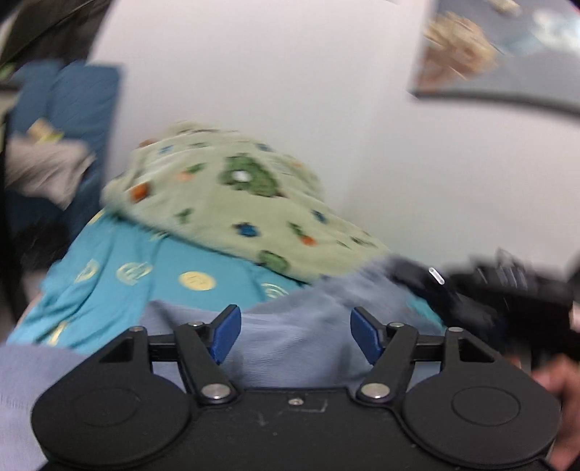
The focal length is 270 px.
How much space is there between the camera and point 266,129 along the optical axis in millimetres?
1134

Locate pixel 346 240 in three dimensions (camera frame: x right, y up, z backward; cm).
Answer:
(14.5, 1.9, -78.1)

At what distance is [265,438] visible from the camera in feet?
0.14

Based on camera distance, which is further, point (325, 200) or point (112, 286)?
point (325, 200)

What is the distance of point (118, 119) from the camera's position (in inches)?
35.07

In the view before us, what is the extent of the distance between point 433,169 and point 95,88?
4.593 feet

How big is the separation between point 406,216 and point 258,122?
0.75 metres

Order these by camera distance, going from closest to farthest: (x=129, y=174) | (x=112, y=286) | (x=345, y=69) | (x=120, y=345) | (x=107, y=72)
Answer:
1. (x=120, y=345)
2. (x=112, y=286)
3. (x=129, y=174)
4. (x=107, y=72)
5. (x=345, y=69)

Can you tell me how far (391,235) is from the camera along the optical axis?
3.480 feet

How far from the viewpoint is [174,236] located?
0.59 m

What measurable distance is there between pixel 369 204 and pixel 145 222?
3.159 ft

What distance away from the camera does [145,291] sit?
1.265 feet

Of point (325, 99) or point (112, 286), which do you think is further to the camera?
point (325, 99)

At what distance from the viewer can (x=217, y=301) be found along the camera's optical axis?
1.457ft

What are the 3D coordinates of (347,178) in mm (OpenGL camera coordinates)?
(266, 362, -1361)

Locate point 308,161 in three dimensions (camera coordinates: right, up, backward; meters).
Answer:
(0.057, 0.414, -1.260)

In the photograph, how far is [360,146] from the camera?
1.31 meters

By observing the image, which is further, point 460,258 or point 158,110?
point 158,110

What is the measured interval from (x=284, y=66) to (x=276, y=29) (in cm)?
20.2

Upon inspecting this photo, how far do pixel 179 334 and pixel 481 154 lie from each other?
3.063ft

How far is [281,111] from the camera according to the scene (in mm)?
1116

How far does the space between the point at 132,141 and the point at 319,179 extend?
921mm

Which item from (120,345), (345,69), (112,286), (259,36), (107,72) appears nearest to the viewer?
(120,345)
